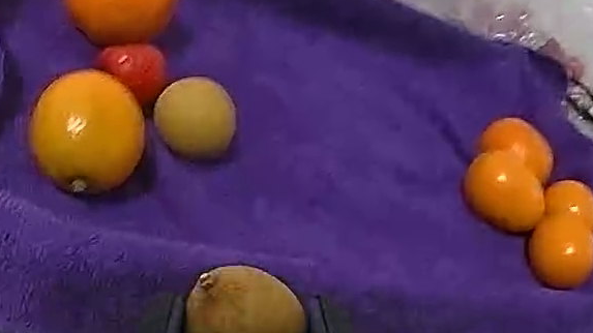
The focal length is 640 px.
A scan reads the image's pixels row by row starting from the top. Which does it reach first, the red tomato @ x=137, y=63 or the smooth orange fruit @ x=85, y=119?
the red tomato
After spinning the image half a turn, is the red tomato @ x=137, y=63 on the left-hand side?
no
If you spun the picture half a turn, which of the smooth orange fruit @ x=85, y=119 or the red tomato @ x=137, y=63 would sit higher in the frame?
the smooth orange fruit
